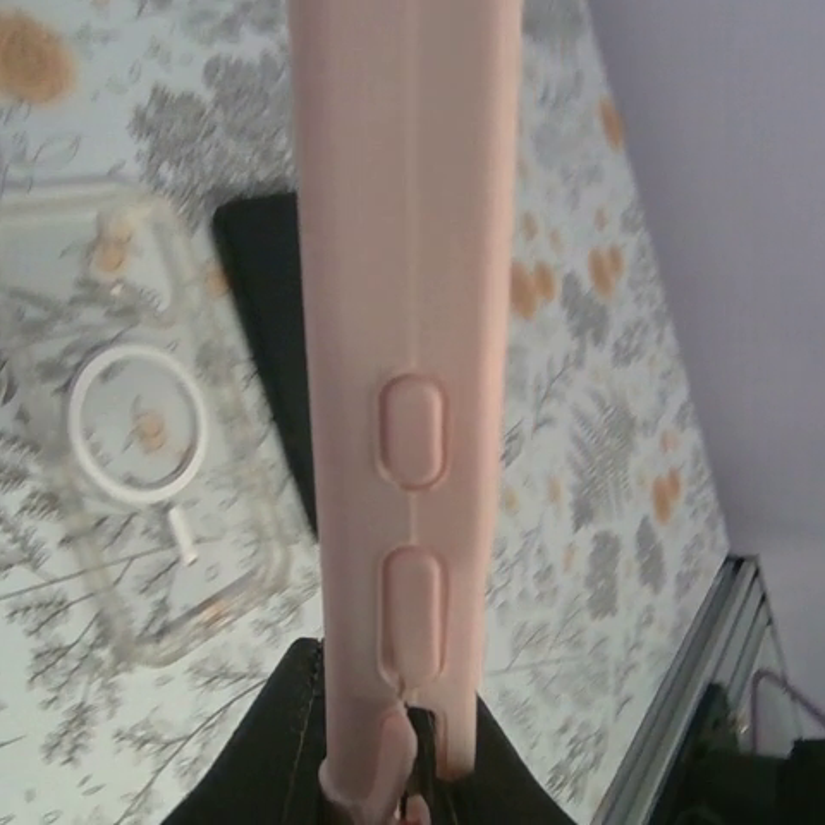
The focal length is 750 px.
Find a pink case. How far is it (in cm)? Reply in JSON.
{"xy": [406, 67], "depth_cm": 4.0}
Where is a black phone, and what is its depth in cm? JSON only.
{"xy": [255, 222], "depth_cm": 30.1}
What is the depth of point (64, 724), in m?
0.22
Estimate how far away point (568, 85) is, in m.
0.61
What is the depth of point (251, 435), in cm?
29.3
